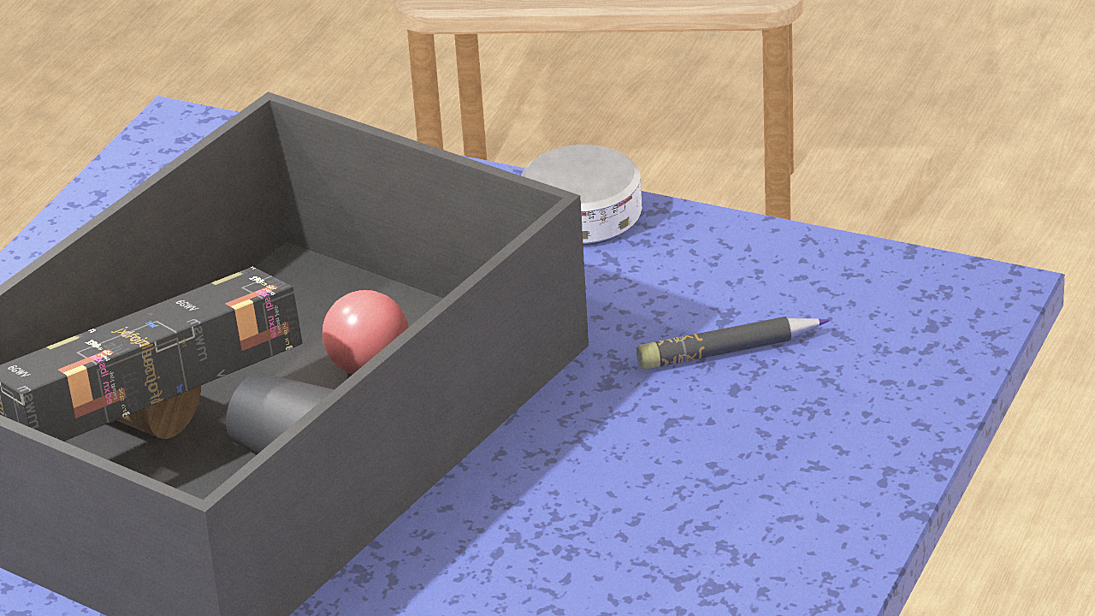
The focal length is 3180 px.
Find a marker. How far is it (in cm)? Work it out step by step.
Pixel: (723, 340)
Edges: (638, 358), (828, 320)
Apparent size = sqrt((828 - 638)**2 + (358 - 320)**2) = 194 px
Actual size ~ 13.3 cm
Distance = focal length * actual size / apparent size = 3180 * 13.3 / 194 = 218.0 cm
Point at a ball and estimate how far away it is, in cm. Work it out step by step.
Pixel: (361, 328)
Edges: (327, 352), (391, 298)
Apparent size = sqrt((391 - 327)**2 + (352 - 298)**2) = 84 px
Actual size ~ 5.5 cm
Distance = focal length * actual size / apparent size = 3180 * 5.5 / 84 = 208.2 cm
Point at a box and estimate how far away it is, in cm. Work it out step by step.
Pixel: (150, 355)
Edges: (132, 314), (165, 398)
Apparent size = sqrt((165 - 132)**2 + (398 - 314)**2) = 90 px
Actual size ~ 6.0 cm
Distance = focal length * actual size / apparent size = 3180 * 6.0 / 90 = 212.0 cm
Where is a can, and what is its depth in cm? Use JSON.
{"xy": [596, 186], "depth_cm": 222.2}
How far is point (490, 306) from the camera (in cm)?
200.6
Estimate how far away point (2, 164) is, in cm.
404.3
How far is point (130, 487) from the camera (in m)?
1.841
